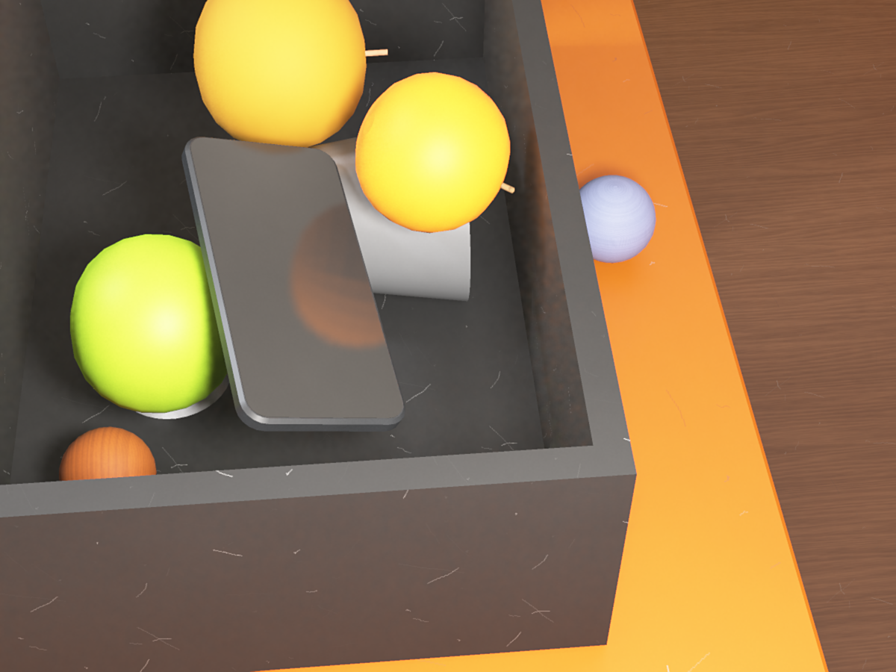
Looking at this photo, what's the depth of the phone near (290, 289)?
a. 375 mm
b. 607 mm
Answer: b.
Let me know the depth of the point at (812, 521).
a. 2422 mm
b. 1019 mm
c. 1571 mm
Answer: c.
Looking at this photo, is the point at (685, 150) or the ball near (617, 217) farther from where the picture was taken?
a. the point at (685, 150)
b. the ball near (617, 217)
Answer: a.
Guess how far the point at (429, 66) is from the lens.
a. 834 mm
b. 188 mm
c. 309 mm
d. 508 mm
Answer: a.
Please compare the point at (177, 414) and the point at (869, 602) and say which is nearer to the camera.
a. the point at (869, 602)
b. the point at (177, 414)
Answer: b.
